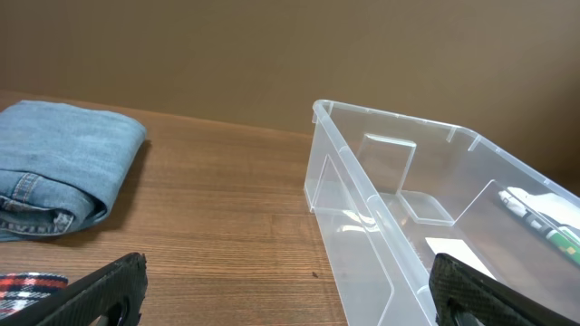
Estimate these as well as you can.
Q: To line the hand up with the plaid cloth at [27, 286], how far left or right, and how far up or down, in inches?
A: left by 6.8 inches and down by 3.4 inches
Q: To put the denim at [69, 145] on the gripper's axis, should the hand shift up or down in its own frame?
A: down
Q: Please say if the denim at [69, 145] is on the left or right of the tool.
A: left
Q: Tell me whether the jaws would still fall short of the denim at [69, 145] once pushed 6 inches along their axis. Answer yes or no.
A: yes
